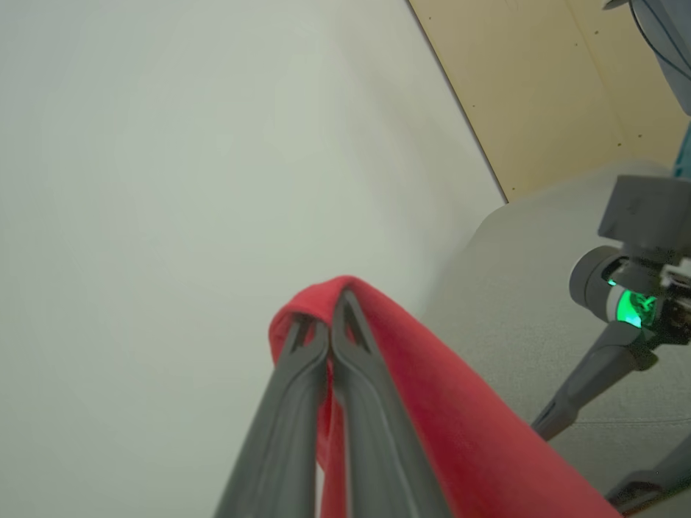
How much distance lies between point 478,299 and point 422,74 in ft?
3.121

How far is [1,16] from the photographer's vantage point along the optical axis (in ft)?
1.861

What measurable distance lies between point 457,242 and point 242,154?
2.891ft

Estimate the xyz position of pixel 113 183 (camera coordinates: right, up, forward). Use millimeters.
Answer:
(-432, 141, 652)

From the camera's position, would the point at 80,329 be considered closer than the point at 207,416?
Yes

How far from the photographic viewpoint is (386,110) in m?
1.302

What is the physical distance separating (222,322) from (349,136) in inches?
27.43

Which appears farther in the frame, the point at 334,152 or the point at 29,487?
the point at 334,152

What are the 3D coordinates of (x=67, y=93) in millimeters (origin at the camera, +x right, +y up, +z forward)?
(-503, 302, 624)

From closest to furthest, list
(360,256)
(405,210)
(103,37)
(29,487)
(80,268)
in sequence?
(29,487)
(80,268)
(103,37)
(360,256)
(405,210)

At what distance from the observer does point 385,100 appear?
4.306 ft

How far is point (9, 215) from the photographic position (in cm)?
53.7

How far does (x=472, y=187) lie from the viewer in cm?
158.8

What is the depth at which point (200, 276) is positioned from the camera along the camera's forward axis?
72.3cm

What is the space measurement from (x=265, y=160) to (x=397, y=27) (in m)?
0.914

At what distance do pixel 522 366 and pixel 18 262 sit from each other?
2.640 ft

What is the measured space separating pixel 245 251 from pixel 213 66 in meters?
0.451

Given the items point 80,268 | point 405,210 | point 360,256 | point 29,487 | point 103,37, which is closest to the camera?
point 29,487

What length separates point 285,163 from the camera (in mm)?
929

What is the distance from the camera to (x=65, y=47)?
0.633 m

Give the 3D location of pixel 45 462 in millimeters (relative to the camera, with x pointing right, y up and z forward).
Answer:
(-453, -308, 494)

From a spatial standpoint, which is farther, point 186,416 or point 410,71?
point 410,71

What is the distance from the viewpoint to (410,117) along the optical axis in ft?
4.564
